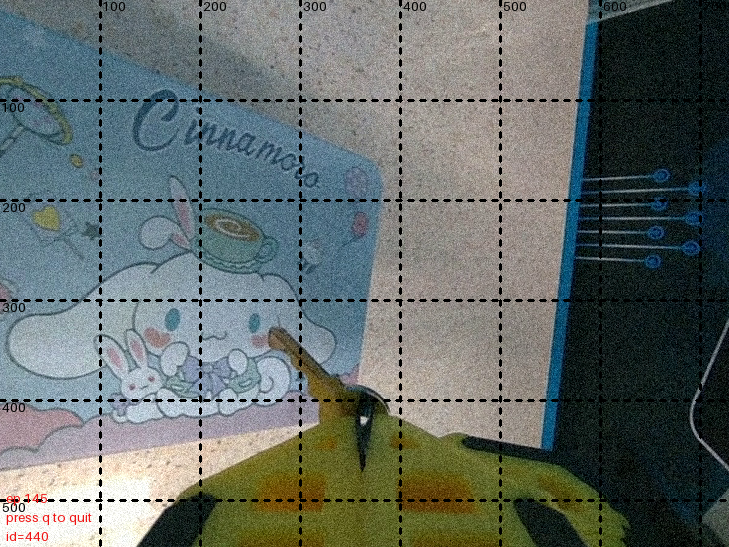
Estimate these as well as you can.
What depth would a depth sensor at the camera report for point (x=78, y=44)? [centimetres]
13.9 cm.
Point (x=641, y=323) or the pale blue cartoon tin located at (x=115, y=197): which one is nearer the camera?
The pale blue cartoon tin located at (x=115, y=197).
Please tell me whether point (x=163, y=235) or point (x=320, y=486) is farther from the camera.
Point (x=163, y=235).
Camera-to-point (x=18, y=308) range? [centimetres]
13.4 cm.
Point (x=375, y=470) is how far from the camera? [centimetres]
7.0 cm.
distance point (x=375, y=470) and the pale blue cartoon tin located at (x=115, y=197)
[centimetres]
12.6 cm.
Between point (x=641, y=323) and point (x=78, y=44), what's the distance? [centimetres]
65.3 cm.
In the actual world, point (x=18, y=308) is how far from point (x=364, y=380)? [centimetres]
25.3 cm.
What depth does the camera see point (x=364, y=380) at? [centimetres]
35.6 cm.
